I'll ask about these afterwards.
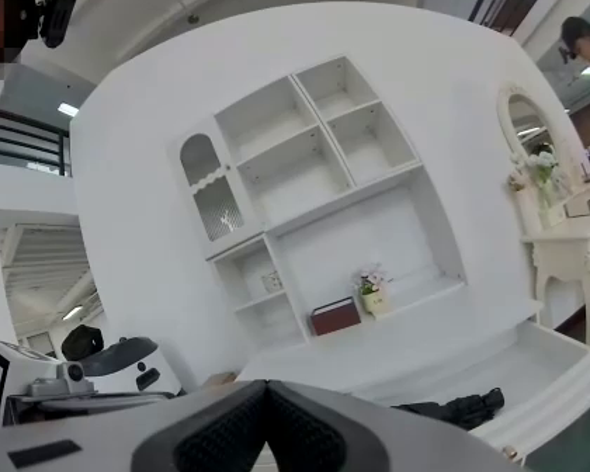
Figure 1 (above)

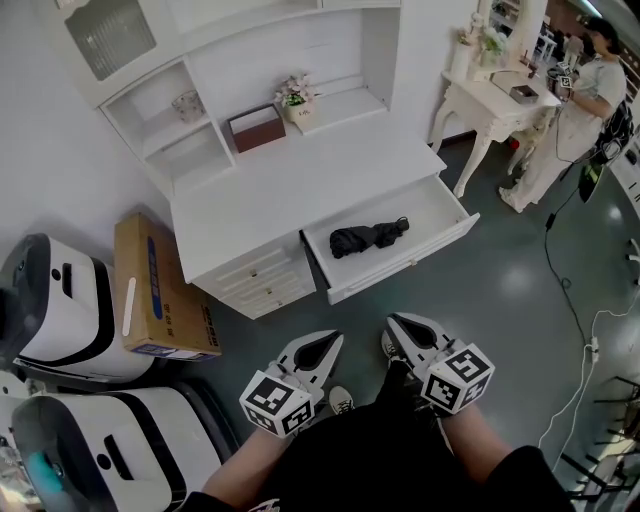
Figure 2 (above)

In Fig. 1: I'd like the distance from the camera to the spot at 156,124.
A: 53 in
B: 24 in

A

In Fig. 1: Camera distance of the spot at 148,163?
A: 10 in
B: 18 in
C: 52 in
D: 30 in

C

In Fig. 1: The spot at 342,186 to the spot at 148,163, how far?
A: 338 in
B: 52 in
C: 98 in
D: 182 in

B

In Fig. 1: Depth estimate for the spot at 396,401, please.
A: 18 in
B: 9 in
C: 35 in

A

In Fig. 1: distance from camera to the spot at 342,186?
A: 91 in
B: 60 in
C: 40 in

C

